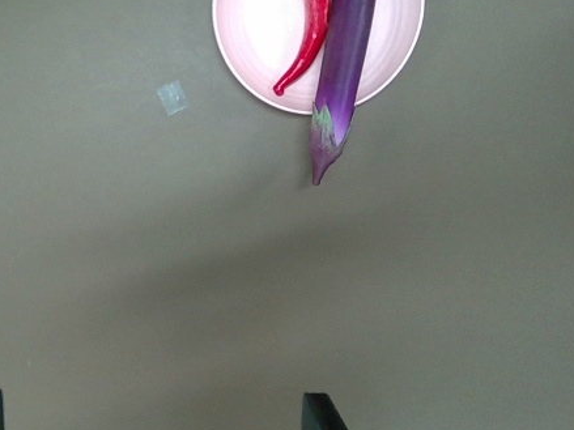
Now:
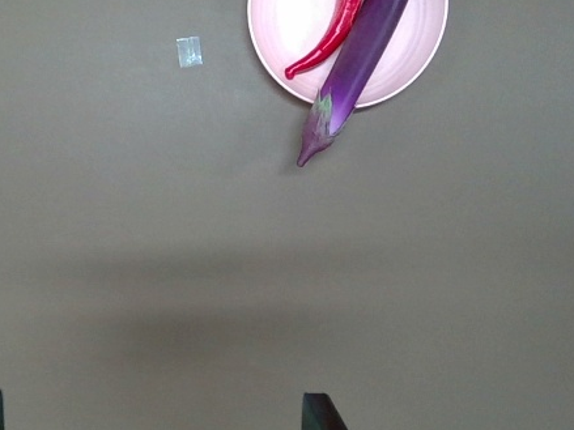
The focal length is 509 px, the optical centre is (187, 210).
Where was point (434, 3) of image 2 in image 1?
out of view
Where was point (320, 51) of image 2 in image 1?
[303, 59]
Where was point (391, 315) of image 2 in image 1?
[448, 295]
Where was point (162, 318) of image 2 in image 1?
[222, 358]
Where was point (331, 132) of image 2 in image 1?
[338, 143]
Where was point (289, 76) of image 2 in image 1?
[279, 92]
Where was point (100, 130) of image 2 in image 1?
[108, 198]
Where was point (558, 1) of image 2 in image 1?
out of view
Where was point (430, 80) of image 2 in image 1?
[424, 52]
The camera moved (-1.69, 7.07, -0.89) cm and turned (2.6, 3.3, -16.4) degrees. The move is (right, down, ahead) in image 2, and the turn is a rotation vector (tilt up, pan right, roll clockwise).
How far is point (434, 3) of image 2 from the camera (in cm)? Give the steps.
Match in image 1: out of view, so can't triangulate
Depth by eye ~ 50.4 cm
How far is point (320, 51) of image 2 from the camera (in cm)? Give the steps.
Match in image 1: (303, 59)
Lens distortion: small
With the camera's turn undone = (303, 59) rotated by (-2.6, -3.3, 16.4) degrees = (305, 119)
Parallax in y = 119 - 51 = 68 px
Pixels from centre = 119 - 210 = -91 px
Depth = (focal length * move down - pixels from centre * move ahead) / parallax = (509 * 7.07 - (-91) * (-0.89)) / 68 = (3598.63 - 80.99) / 68 = 3517.64 / 68 = 51.7 cm
